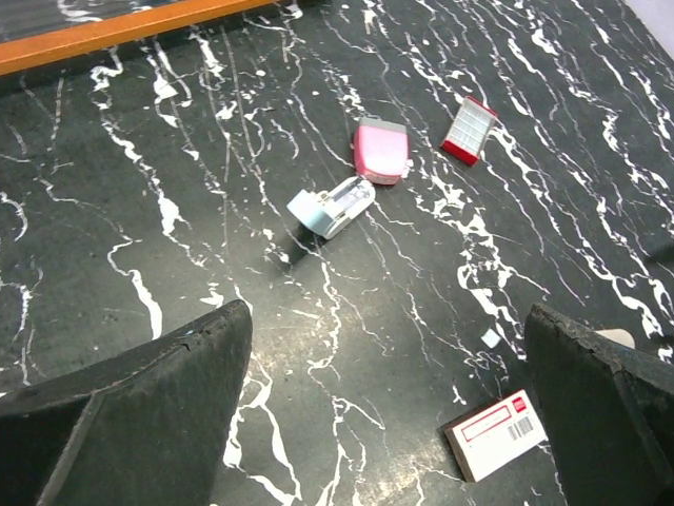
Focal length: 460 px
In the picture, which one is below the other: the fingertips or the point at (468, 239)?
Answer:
the fingertips
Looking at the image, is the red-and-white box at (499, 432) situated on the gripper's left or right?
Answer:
right
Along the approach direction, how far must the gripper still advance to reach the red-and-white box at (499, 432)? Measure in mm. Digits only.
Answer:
28
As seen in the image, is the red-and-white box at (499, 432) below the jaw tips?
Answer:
yes
